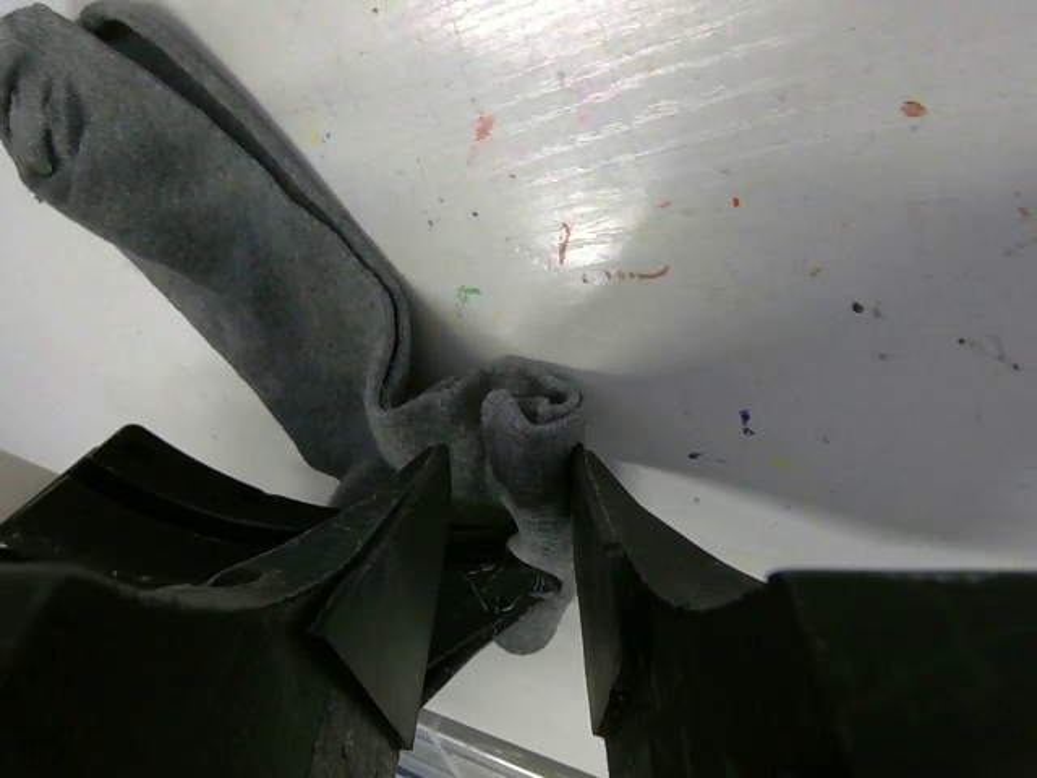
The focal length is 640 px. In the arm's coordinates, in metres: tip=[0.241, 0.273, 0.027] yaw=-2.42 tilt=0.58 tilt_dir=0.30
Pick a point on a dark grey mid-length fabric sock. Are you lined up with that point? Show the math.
Dark grey mid-length fabric sock: at (127, 133)
Going straight down, the gripper lands at: (508, 464)
Gap right in the image ≈ -0.111 m
Gap up in the image ≈ 0.060 m
Image right, in the arm's axes = (cos(yaw), sin(yaw)) = (cos(-2.42), sin(-2.42)) = (-0.751, -0.661)
Image up, in the arm's axes = (-sin(yaw), cos(yaw)) = (0.661, -0.751)
Move = gap right × image right + gap up × image up = -0.111 × (-0.751, -0.661) + 0.060 × (0.661, -0.751) = (0.123, 0.028) m
New position = tip + move = (0.241, 0.273) + (0.123, 0.028) = (0.364, 0.301) m
Length of the move = √(0.123² + 0.028²) = 0.126 m
Lined up (within 0.02 m)? 0.126 ≥ 0.02, so no
